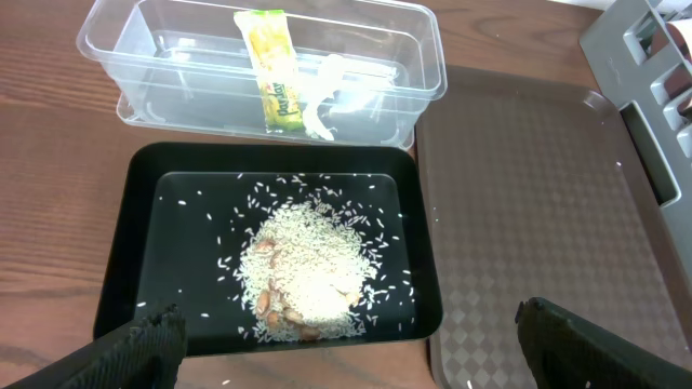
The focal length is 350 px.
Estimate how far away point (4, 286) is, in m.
0.291
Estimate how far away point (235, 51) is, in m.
0.430
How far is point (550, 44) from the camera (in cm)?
55.1
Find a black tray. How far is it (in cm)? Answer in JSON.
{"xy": [164, 271], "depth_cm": 31.3}
